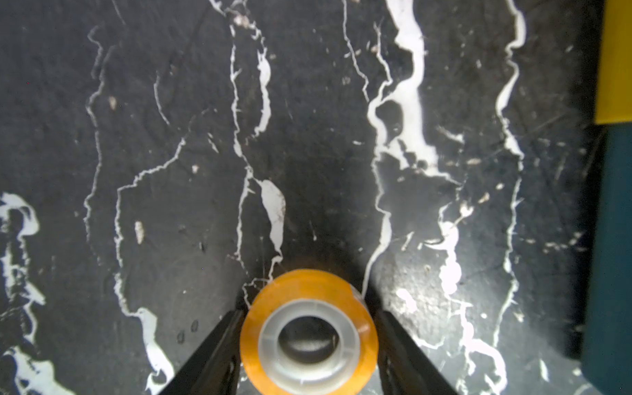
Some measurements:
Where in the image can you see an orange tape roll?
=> (309, 285)
